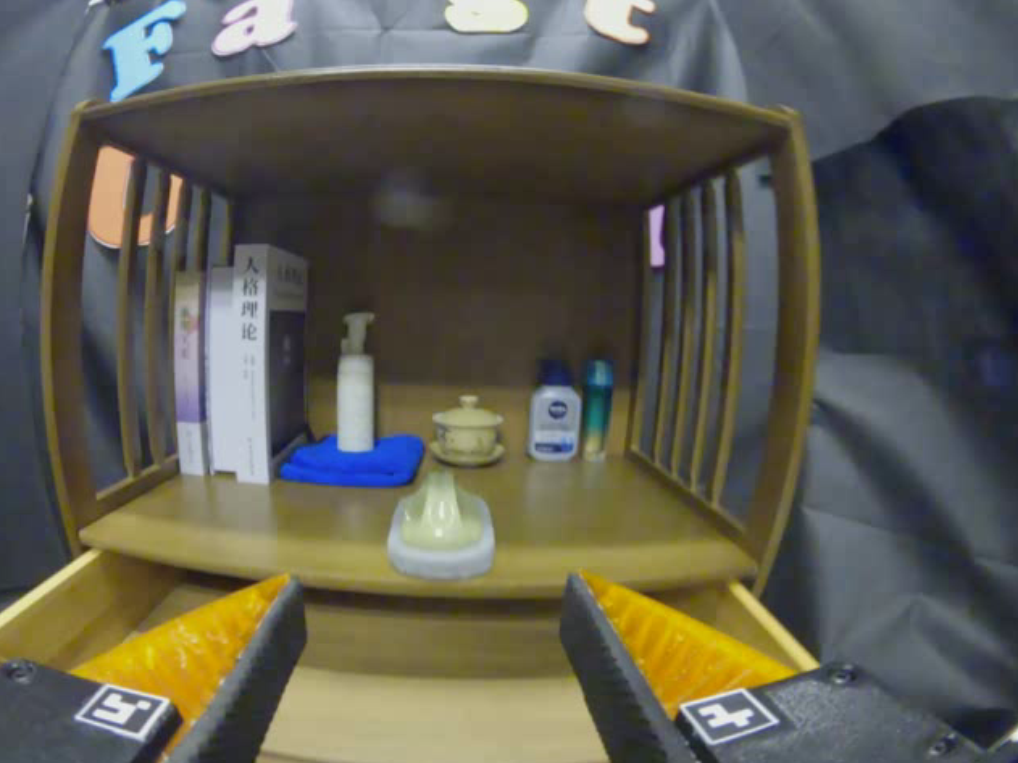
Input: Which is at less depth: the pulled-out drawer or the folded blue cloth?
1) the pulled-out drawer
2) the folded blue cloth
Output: 1
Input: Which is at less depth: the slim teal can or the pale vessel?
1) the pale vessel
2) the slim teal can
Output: 1
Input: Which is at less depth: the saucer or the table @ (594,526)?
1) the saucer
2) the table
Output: 2
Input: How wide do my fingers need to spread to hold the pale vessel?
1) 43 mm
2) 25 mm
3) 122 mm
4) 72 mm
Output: 4
